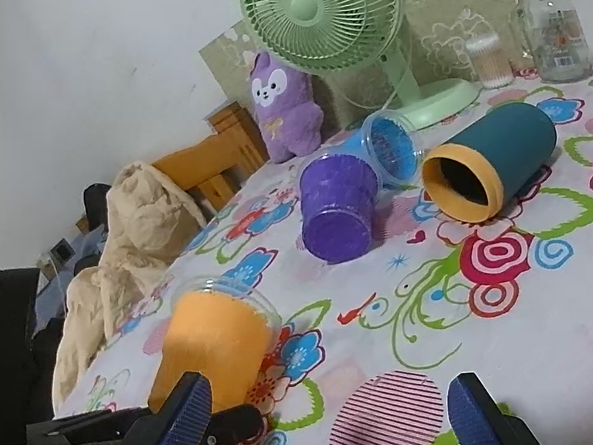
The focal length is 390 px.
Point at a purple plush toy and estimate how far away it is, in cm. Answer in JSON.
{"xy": [288, 116], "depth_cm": 62.5}
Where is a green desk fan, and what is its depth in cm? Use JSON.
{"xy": [323, 0], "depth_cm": 36.6}
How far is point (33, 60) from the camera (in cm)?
80.7
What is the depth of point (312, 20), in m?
0.389
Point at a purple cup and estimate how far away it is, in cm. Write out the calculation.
Pixel: (340, 184)
Edge pixels: (300, 206), (373, 206)
Span in pixels = 373 - 300 = 73 px
Actual span ≈ 5.8 cm
Distance = focal length × actual span / span in pixels = 390 × 5.8 / 73 = 31.0 cm
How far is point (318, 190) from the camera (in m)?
0.297
